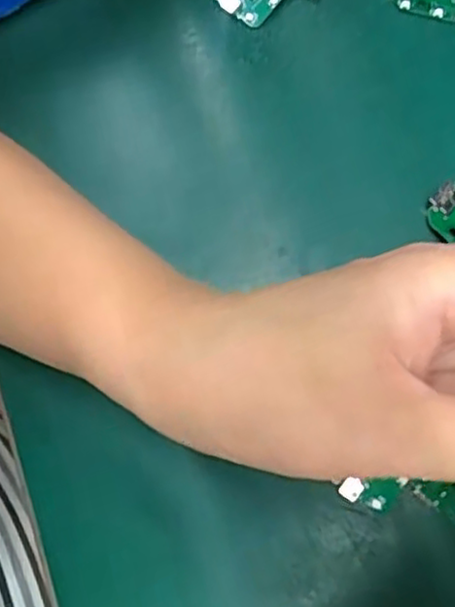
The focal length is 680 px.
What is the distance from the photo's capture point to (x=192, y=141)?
0.954 ft

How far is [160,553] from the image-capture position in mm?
267

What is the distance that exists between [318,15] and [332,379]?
0.215m

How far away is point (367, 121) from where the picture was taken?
28.7 cm

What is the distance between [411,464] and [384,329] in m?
0.030

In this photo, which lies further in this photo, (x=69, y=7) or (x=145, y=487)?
(x=69, y=7)

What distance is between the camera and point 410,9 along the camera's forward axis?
29.9cm

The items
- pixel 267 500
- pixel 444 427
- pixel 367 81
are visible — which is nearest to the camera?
pixel 444 427

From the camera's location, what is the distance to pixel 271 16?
305mm

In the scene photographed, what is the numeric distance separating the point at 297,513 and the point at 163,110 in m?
0.175

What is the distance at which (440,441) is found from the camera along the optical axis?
0.148 m

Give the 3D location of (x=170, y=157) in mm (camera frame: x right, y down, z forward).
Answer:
(-25, -64, 292)

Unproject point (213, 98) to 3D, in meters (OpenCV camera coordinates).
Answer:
(-0.006, -0.091, 0.293)

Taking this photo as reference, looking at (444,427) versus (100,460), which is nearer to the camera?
(444,427)

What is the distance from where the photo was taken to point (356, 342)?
152mm

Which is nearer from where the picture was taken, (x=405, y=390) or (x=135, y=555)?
(x=405, y=390)

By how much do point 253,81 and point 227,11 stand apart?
1.54 inches

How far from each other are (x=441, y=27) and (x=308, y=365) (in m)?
0.217

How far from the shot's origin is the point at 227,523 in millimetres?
261

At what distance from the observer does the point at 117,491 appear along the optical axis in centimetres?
26.9

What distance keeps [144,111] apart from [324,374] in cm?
18.8

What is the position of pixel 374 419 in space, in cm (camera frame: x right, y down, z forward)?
(3.2, 2.5, 14.9)

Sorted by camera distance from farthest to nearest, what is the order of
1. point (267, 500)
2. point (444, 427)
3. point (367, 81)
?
point (367, 81) → point (267, 500) → point (444, 427)
